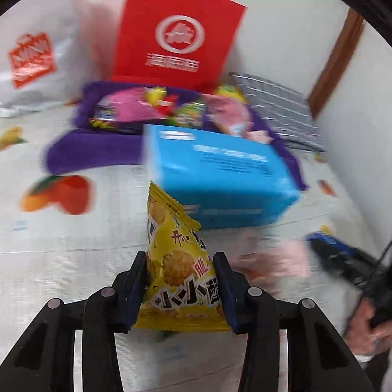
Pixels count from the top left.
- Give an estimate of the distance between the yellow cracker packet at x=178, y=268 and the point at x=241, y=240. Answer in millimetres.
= 118
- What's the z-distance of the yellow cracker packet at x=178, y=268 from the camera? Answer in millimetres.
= 81
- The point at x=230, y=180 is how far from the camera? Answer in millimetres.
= 146
